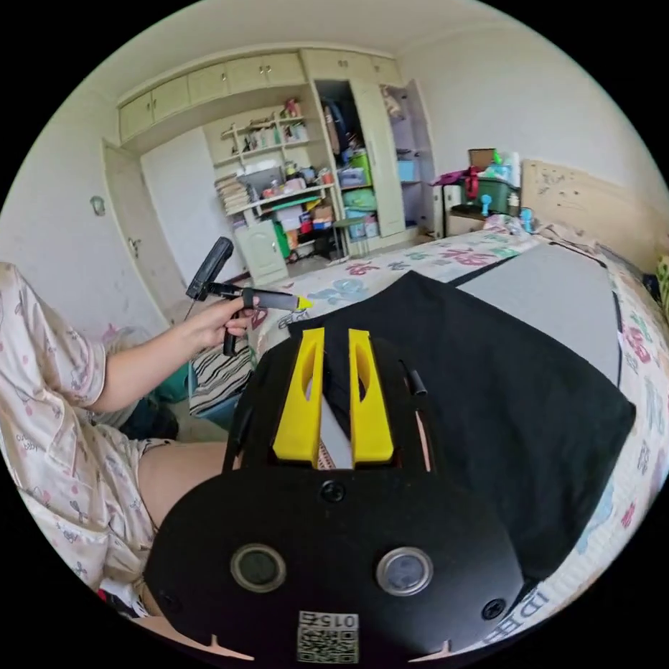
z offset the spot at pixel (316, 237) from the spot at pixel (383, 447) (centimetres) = 250
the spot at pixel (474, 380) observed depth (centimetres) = 25
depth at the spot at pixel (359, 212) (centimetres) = 233
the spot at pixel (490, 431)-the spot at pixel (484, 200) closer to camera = spot at pixel (490, 431)
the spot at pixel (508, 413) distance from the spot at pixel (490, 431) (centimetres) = 4
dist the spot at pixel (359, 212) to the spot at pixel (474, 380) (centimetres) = 265
